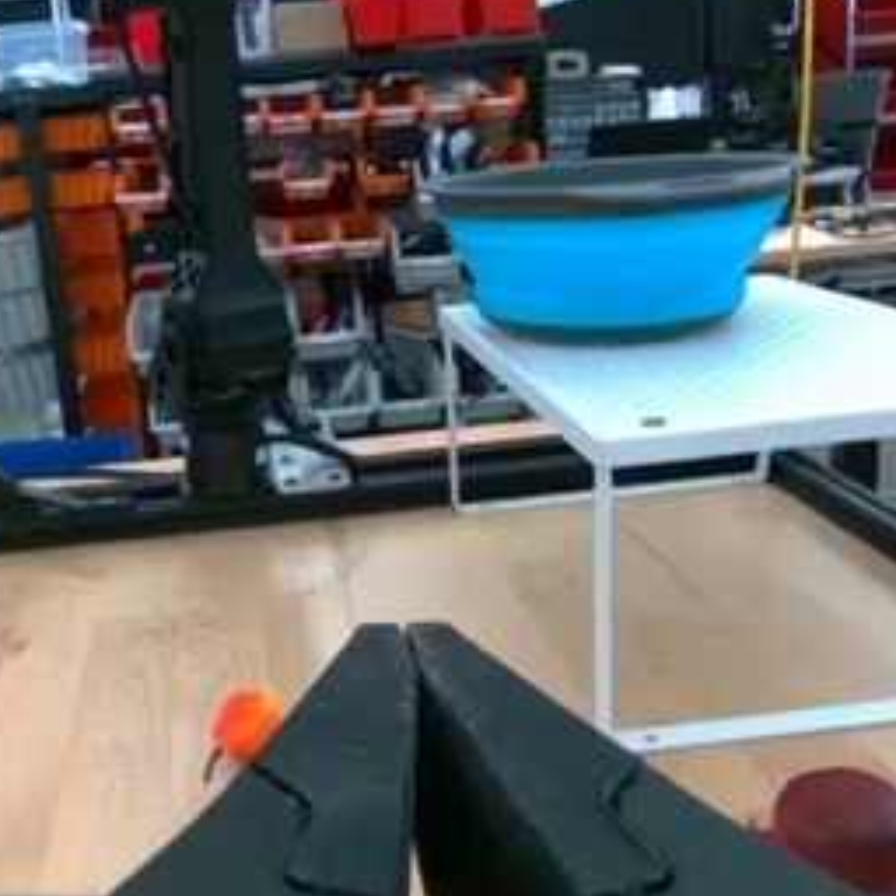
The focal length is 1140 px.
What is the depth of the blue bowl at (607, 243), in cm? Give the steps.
True size: about 14.9 cm
Opposite edges: (462, 259), (769, 233)
Size in the image = sqrt((769 - 462)^2 + (259 - 233)^2) = 308 px
Depth = focal length * true size / size in the image = 1140 * 14.9 / 308 = 55.1 cm
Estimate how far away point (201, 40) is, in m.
0.675
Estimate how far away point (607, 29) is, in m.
4.065
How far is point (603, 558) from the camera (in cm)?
44.3
